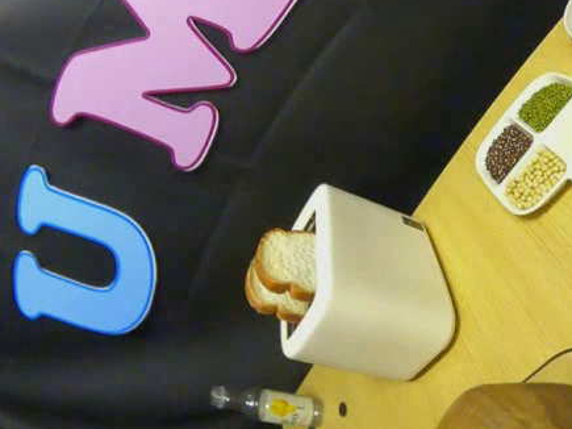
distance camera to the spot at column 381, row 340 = 39.1 centimetres
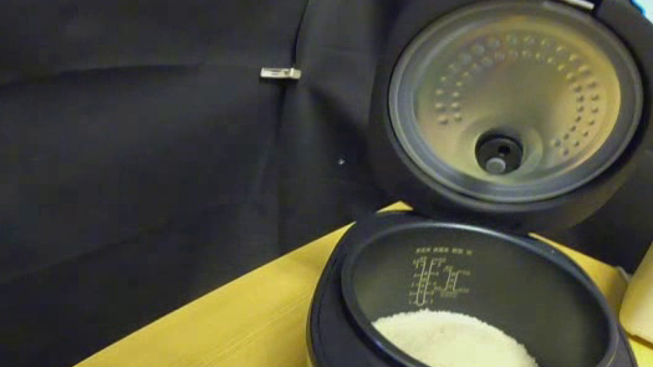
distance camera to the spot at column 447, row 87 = 30.6 centimetres
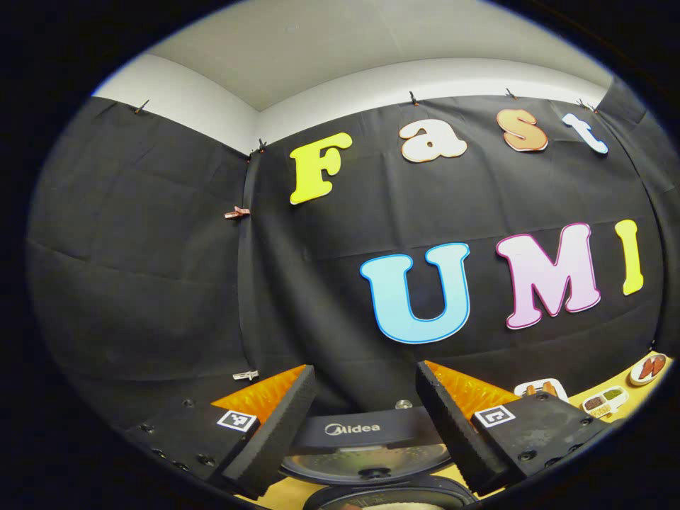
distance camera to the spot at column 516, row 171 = 50.2 centimetres
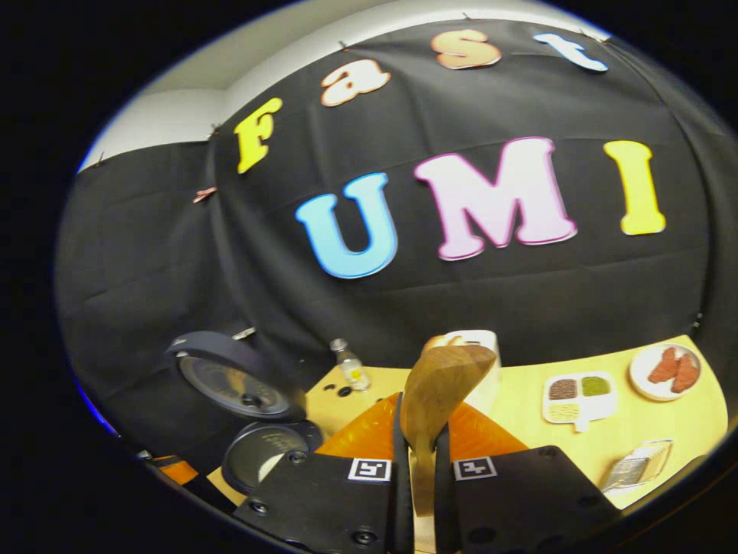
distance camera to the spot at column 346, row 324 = 80.2 centimetres
